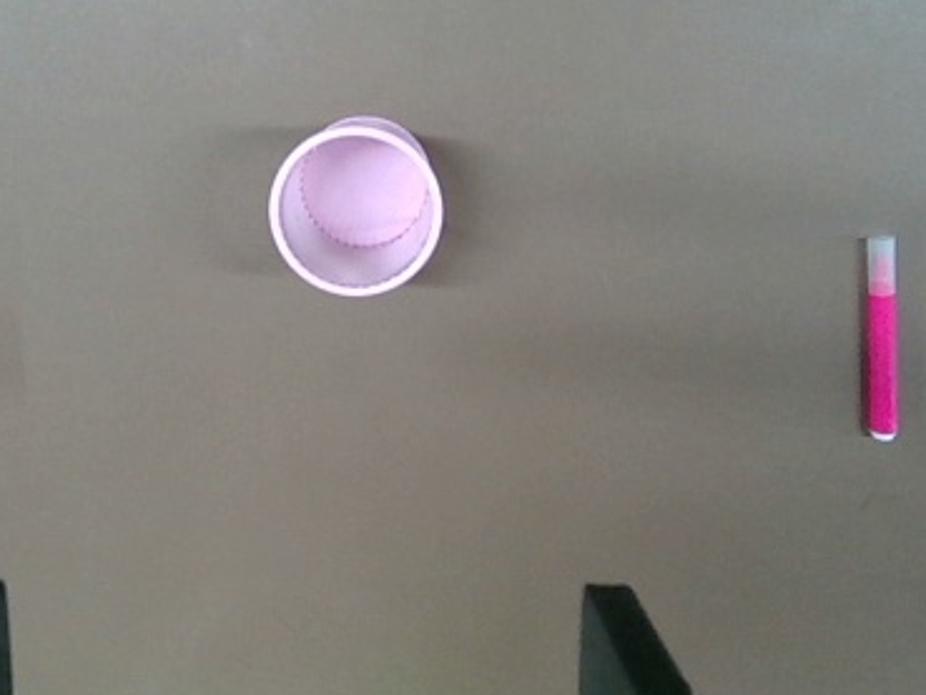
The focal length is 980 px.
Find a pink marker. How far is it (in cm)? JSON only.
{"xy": [882, 244], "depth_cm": 58.8}
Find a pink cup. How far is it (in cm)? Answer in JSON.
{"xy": [357, 204], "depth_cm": 59.3}
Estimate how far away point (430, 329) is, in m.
0.62
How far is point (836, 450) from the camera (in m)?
0.62
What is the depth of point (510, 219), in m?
0.60
